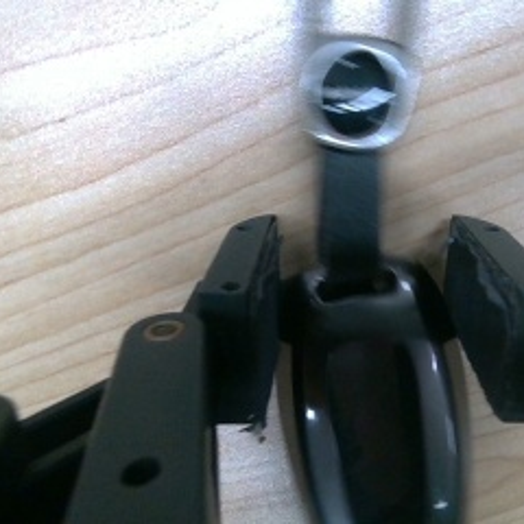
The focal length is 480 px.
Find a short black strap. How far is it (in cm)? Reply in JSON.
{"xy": [348, 215], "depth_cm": 9.3}
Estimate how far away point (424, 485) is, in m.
0.089
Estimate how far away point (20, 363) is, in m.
0.116
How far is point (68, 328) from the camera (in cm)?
11.4
